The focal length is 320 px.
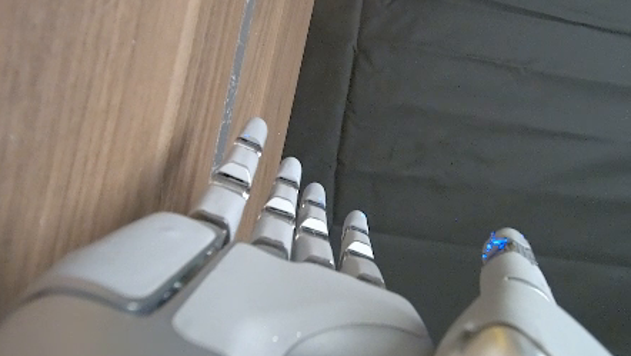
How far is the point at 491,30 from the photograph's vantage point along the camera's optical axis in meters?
0.491

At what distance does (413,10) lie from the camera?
19.51 inches

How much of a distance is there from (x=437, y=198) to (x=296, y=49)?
0.302m

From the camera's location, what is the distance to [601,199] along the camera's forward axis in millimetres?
491

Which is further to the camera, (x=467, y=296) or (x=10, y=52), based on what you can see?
(x=467, y=296)

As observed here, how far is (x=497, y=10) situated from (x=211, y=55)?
48.6 cm

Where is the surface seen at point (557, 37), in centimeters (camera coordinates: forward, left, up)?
(48.7, -39.1, 20.8)

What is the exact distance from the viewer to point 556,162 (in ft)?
1.616

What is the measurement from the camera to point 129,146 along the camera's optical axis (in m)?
0.146

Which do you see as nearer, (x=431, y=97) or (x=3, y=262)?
(x=3, y=262)

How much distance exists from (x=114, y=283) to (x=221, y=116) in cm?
19.7

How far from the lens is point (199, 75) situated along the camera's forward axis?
194 mm

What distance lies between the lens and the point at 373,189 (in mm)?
507

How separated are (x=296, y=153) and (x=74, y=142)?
39.5 cm

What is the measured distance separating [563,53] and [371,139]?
13.21 inches

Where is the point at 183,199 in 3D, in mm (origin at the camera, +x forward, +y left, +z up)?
(211, 83, -13)

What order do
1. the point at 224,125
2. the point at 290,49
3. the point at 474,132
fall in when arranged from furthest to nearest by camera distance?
the point at 474,132
the point at 290,49
the point at 224,125

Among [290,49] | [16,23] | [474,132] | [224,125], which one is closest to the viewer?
[16,23]

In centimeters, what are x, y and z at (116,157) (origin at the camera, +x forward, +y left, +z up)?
(13.9, 8.2, 0.7)

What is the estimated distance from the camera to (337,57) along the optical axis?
502mm

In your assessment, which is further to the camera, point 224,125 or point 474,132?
point 474,132

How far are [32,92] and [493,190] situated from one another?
54.9 cm

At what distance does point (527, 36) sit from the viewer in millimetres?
489
